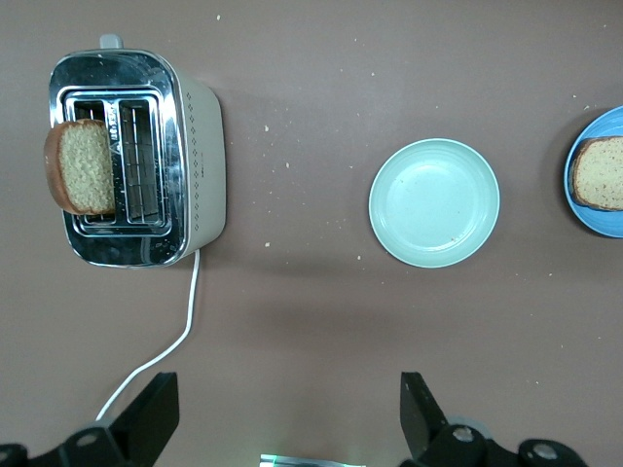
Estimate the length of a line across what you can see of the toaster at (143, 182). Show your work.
Physical size ≈ 24.5 cm
Edges: (127, 49), (154, 266)
Size in pixels = √((154 − 127)² + (266 − 49)²) = 219 px
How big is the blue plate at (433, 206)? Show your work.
Physical size ≈ 19.8 cm
Edges: (369, 202), (498, 202)
Size in pixels = 498 − 369 = 129 px
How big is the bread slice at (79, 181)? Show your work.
Physical size ≈ 10.0 cm
Edges: (75, 122), (82, 214)
Size in pixels = √((82 − 75)² + (214 − 122)²) = 92 px
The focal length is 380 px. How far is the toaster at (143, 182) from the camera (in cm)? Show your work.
Distance = focal length × physical size ÷ size in pixels = 380 × 24.5 ÷ 219 = 42.5 cm
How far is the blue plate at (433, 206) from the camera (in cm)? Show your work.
Distance = focal length × physical size ÷ size in pixels = 380 × 19.8 ÷ 129 = 58.3 cm
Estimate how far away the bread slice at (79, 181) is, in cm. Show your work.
Distance = focal length × physical size ÷ size in pixels = 380 × 10.0 ÷ 92 = 41.3 cm
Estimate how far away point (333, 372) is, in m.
0.660
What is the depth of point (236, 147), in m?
0.598
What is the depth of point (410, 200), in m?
0.595
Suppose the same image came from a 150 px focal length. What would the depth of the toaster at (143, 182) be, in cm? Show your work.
Distance = focal length × physical size ÷ size in pixels = 150 × 24.5 ÷ 219 = 16.8 cm
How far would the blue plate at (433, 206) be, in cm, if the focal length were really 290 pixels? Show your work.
Distance = focal length × physical size ÷ size in pixels = 290 × 19.8 ÷ 129 = 44.5 cm
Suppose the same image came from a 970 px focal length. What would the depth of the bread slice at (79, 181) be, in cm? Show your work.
Distance = focal length × physical size ÷ size in pixels = 970 × 10.0 ÷ 92 = 105.4 cm
